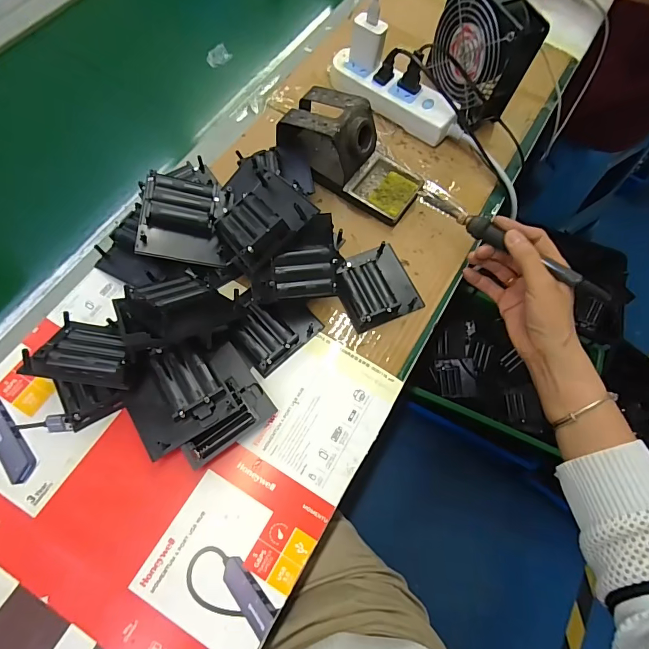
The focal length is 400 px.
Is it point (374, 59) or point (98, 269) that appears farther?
point (374, 59)

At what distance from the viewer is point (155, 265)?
39.5 centimetres

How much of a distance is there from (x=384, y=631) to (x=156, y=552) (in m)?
0.26

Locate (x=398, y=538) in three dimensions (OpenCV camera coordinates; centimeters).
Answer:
(18.7, 54.5, 102.8)

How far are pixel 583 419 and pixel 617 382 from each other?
0.81 metres

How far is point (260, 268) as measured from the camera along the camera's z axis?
356 mm

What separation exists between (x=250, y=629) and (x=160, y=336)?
0.23m

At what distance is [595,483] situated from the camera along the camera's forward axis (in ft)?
1.12

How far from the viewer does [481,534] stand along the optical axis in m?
0.96

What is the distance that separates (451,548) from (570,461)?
0.76m

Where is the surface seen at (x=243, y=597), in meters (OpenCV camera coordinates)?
(-0.062, 0.210, 0.312)

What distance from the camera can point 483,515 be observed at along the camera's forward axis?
0.97 m

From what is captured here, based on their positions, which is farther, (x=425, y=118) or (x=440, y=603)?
(x=440, y=603)

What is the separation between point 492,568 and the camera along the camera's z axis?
3.071ft

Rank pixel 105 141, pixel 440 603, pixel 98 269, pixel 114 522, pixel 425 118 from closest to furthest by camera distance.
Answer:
pixel 114 522 → pixel 98 269 → pixel 425 118 → pixel 105 141 → pixel 440 603

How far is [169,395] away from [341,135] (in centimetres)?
29.7

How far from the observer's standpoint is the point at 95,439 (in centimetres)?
34.7

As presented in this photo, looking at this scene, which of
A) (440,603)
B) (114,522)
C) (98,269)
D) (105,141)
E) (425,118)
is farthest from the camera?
(440,603)

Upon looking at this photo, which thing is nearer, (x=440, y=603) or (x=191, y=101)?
(x=191, y=101)

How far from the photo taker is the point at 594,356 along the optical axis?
923 mm

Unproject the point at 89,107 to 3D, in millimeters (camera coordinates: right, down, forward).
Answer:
(-357, -328, 614)

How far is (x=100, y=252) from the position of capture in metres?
0.41

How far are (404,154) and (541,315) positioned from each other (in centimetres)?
25.1
